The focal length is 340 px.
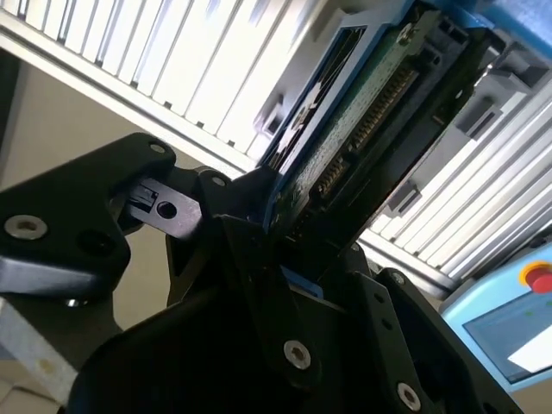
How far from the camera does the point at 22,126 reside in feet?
4.202

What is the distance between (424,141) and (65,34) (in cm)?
39.4

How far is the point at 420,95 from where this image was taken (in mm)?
97

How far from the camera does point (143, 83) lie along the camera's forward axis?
37.1 cm

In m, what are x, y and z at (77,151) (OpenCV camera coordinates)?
(-0.764, -0.209, 1.313)

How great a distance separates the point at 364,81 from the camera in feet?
0.364

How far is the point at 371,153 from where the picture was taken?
0.104 meters

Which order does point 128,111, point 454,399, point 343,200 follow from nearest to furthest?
point 454,399 → point 343,200 → point 128,111

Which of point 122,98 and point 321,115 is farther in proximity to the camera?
point 122,98

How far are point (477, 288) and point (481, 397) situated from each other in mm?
398

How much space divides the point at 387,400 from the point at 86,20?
414 millimetres

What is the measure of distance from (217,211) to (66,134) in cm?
142.9

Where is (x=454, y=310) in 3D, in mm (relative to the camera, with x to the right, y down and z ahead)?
(233, 136, 439)

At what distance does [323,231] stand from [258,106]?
11.27 inches

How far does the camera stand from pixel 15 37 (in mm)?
352

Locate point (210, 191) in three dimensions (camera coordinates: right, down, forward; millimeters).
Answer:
(-21, -5, 113)

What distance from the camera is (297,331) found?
0.235 feet

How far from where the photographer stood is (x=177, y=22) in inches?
13.31

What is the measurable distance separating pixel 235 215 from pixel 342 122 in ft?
0.153

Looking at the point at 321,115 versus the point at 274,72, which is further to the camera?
the point at 274,72

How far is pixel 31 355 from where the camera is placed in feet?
0.201

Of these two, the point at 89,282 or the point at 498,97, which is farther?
the point at 498,97

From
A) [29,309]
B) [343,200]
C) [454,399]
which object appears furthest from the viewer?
[343,200]
